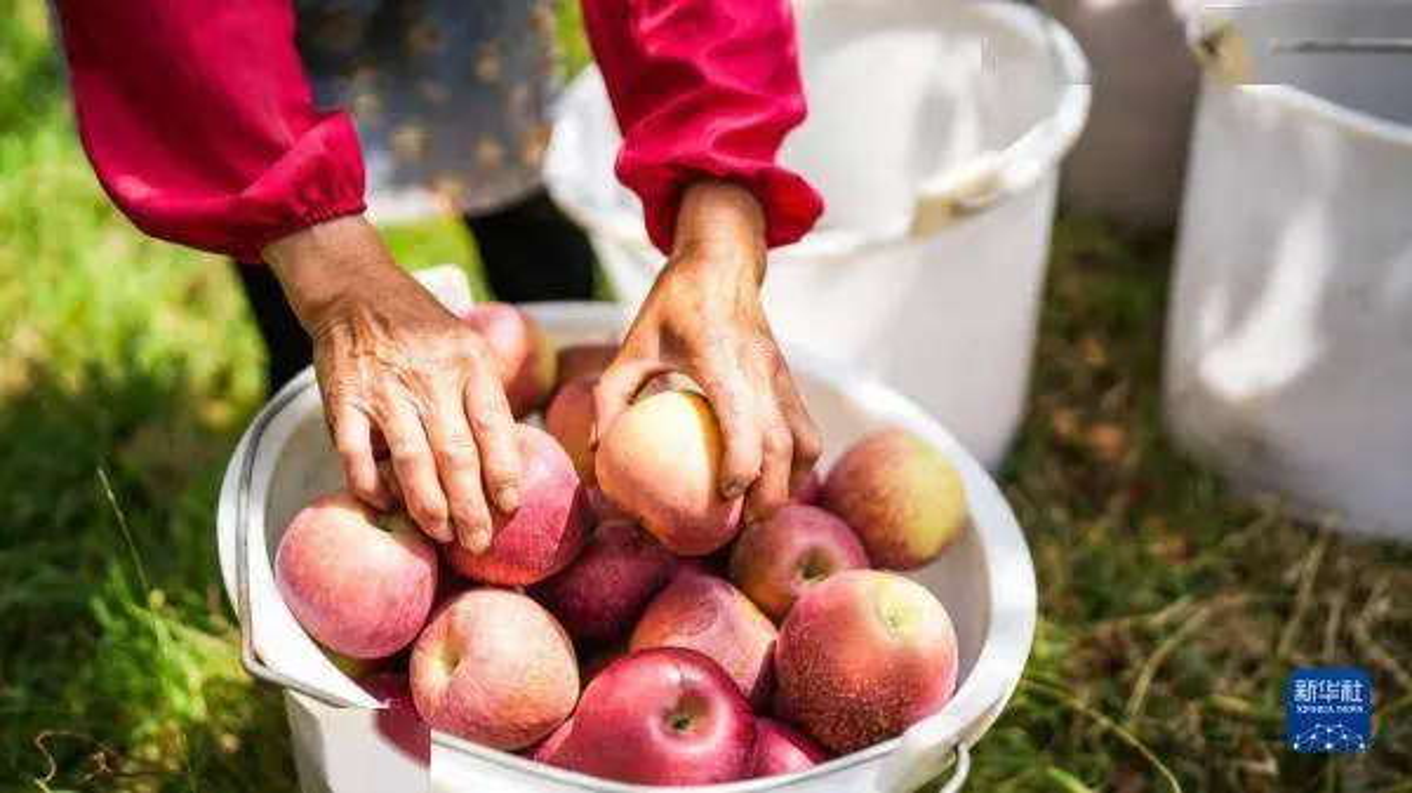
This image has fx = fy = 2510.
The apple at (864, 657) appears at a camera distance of 39.7in.
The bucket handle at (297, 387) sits 44.3in from the camera.
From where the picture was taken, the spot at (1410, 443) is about 55.3in away.
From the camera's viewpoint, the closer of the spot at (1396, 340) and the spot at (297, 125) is the spot at (297, 125).
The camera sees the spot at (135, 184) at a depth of 40.9in.
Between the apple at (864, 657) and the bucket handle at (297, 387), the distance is 11.6in.
